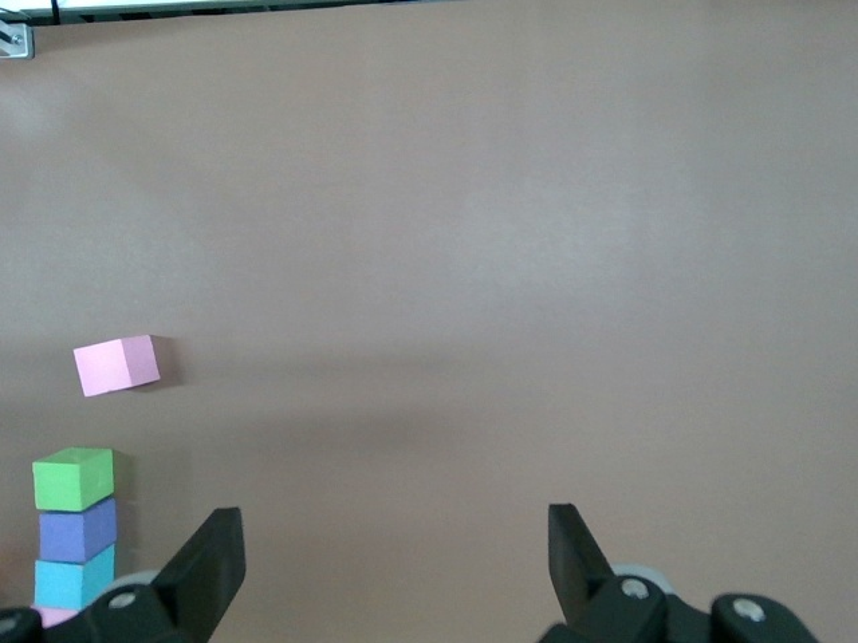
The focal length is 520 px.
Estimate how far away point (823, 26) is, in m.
0.59
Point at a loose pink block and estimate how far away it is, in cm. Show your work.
Pixel: (117, 365)
Opposite edges: (113, 341), (124, 389)
Apparent size = sqrt((124 - 113)^2 + (389 - 341)^2) = 49 px
Real size ≈ 5.9 cm
Distance from the camera = focal length * real size / apparent size = 520 * 5.9 / 49 = 62.6 cm
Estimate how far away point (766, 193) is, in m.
0.61
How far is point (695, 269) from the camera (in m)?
0.62
